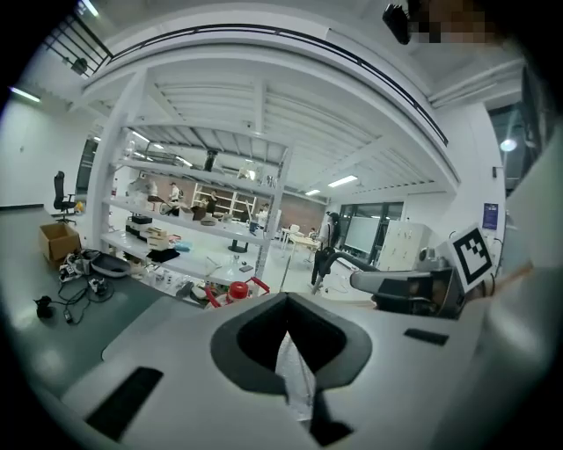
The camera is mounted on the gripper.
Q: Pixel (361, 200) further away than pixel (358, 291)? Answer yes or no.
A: Yes.
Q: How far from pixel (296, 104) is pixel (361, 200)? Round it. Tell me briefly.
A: Measured in 3D, the distance from pixel (361, 200) to pixel (296, 104) is 4.0 m.
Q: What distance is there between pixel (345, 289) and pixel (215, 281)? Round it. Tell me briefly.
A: distance from pixel (345, 289) to pixel (215, 281) is roughly 2.7 m
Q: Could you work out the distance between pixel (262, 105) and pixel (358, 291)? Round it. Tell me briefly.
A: The vector from pixel (262, 105) to pixel (358, 291) has a length of 4.0 m.
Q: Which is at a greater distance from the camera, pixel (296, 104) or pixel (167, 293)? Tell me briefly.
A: In this photo, of pixel (296, 104) and pixel (167, 293), the more distant one is pixel (296, 104).
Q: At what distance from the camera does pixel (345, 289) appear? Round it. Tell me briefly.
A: Pixel (345, 289) lies at roughly 2.7 m from the camera.
